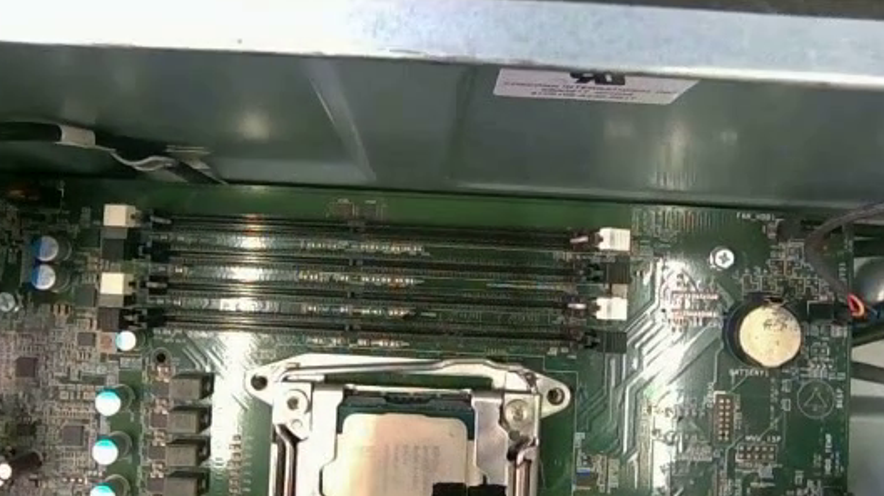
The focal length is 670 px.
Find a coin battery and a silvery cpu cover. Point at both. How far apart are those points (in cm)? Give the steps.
Coin battery: at (764, 333), depth: about 20.8 cm
Silvery cpu cover: at (291, 455), depth: about 20.5 cm
Gap in the image plane: about 15.3 cm
Depth gap = 20.8 - 20.5 = 0.3 cm
Total distance = sqrt(gap in the image plane^2 + depth gap^2) = sqrt(15.3^2 + 0.3^2) = 15.3 cm
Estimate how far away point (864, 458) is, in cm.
22.6
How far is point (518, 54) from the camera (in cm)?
6.5
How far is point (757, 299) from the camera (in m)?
0.210
